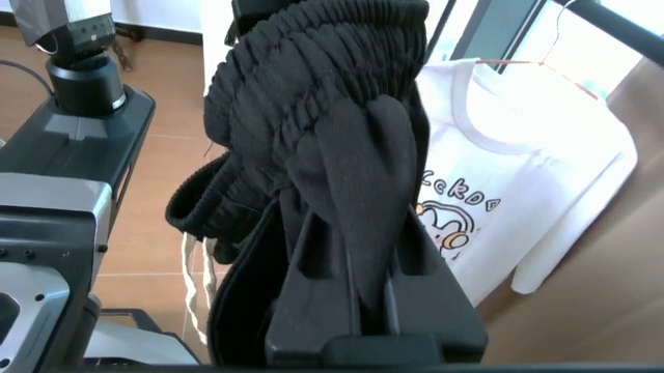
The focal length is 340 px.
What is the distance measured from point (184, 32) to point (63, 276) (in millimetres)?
2487

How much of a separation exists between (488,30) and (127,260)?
1493mm

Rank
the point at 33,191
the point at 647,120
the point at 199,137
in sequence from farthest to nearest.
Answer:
the point at 199,137, the point at 647,120, the point at 33,191

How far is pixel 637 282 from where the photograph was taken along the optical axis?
55.3 centimetres

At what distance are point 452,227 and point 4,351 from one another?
0.67m

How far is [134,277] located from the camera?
1.19m

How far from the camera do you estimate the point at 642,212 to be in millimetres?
504

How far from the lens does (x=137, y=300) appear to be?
113.5cm

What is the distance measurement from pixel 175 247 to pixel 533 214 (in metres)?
1.22

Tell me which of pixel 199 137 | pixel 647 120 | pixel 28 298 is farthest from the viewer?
pixel 199 137

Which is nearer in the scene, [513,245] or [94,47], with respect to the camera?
[94,47]

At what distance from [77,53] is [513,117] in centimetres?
64.4

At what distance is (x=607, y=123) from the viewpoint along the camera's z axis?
0.50m

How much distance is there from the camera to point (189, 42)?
2.43 m

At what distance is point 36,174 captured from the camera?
1.408 feet

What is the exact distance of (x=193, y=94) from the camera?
2052 millimetres

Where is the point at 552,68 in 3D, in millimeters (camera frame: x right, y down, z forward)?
(314, -168, 475)

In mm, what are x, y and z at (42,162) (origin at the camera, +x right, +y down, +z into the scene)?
(-395, -33, 444)

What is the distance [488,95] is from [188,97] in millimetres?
1934

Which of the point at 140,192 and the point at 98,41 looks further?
the point at 140,192

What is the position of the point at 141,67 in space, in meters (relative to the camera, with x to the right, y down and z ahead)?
(-1.243, -0.770, 2.139)

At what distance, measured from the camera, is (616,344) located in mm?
589

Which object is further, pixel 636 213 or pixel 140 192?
pixel 140 192
